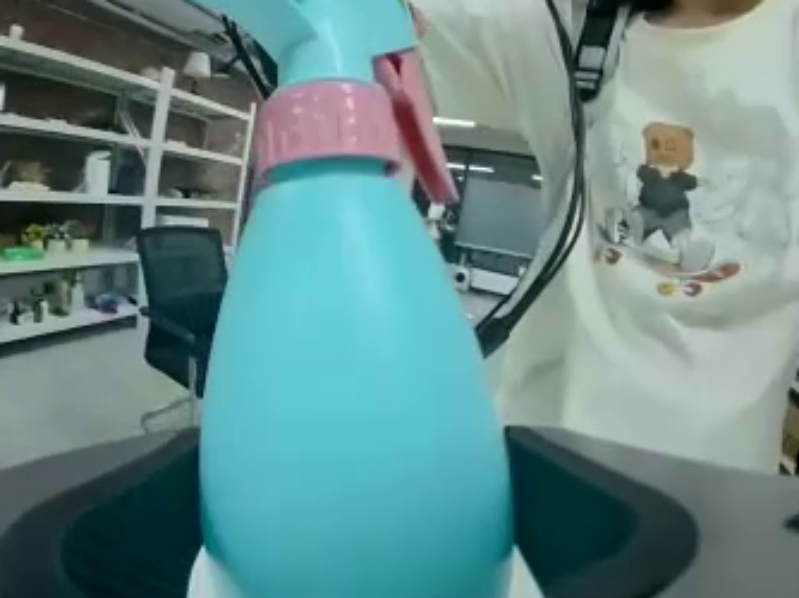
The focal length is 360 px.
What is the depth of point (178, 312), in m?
1.482
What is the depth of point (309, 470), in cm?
5.4
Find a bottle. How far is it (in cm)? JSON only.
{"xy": [360, 534], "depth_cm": 5.0}
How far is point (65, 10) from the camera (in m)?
1.952
